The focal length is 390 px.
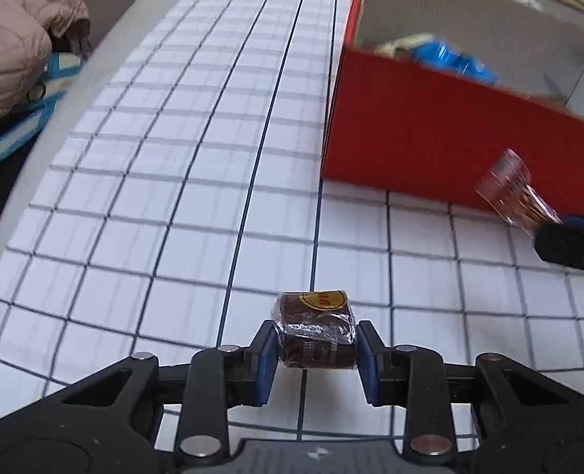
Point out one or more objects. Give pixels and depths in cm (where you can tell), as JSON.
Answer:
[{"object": "red box", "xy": [468, 144], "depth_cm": 22.2}, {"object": "white checked cloth", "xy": [195, 160], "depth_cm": 28.5}, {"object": "clear packet", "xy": [512, 191]}, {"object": "small brown wrapped cake", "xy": [315, 330], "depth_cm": 14.3}]

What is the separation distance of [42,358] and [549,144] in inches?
13.12

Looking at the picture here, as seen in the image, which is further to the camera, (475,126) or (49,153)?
(49,153)

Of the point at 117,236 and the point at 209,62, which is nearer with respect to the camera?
the point at 117,236

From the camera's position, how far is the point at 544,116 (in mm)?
186

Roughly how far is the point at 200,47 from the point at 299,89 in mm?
133

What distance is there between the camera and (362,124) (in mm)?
229

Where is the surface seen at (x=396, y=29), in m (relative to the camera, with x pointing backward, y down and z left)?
(-0.360, -0.219, -0.107)

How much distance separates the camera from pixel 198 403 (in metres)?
0.074

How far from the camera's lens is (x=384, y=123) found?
225mm

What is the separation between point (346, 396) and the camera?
0.194 metres

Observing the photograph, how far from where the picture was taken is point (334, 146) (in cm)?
24.9

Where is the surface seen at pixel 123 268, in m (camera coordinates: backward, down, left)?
(-0.230, 0.019, 0.106)

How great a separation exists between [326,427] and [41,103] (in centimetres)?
96.0

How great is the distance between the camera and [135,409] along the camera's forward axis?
2.81 inches

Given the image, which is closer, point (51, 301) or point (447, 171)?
point (51, 301)

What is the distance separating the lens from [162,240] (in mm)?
243

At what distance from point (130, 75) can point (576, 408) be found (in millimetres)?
416
